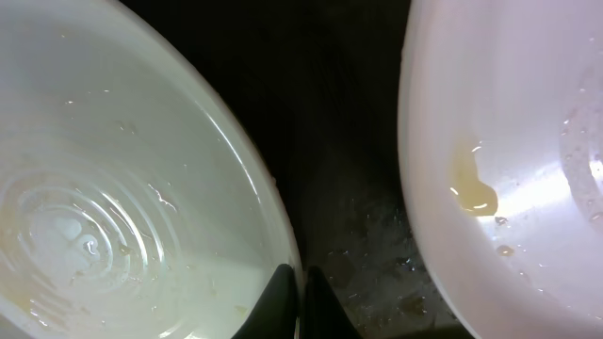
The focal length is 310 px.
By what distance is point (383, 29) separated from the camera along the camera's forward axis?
78 mm

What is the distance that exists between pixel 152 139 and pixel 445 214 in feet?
0.288

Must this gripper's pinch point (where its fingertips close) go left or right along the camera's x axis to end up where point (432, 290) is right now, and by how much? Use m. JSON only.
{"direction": "right", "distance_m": 0.045}

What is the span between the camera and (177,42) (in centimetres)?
8.7

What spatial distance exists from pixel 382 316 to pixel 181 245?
7.7 cm

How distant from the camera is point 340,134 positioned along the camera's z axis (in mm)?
89

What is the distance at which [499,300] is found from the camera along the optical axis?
87 mm

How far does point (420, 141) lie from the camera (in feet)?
0.252

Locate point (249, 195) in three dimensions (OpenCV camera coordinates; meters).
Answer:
(-0.016, 0.009, 0.098)

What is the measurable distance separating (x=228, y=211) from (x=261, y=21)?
0.059 meters

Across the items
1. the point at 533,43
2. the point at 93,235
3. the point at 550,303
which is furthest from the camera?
the point at 93,235

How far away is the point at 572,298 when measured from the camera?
86mm

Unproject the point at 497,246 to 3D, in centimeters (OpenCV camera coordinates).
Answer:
(5.4, 2.1, 8.2)

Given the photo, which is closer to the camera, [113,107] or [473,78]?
[473,78]

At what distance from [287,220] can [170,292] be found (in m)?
0.061

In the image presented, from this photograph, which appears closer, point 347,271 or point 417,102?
point 417,102

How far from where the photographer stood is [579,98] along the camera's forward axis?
2.71 inches

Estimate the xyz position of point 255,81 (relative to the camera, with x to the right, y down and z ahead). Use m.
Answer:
(-0.012, -0.025, 0.087)

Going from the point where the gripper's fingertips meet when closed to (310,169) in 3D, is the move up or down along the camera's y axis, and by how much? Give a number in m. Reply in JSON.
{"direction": "up", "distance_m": 0.035}

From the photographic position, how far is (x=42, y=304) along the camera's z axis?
127mm

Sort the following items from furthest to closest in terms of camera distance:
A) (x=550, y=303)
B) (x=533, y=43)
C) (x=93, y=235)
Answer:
(x=93, y=235) > (x=550, y=303) > (x=533, y=43)

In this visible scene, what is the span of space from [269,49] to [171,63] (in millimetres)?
27

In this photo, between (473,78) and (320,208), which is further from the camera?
(320,208)

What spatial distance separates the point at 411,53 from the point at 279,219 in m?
0.061

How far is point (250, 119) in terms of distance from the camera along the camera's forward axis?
0.295 feet

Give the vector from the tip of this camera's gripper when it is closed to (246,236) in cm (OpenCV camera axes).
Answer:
(-1.8, -1.2, 0.9)

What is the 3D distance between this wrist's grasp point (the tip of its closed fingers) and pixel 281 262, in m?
0.011
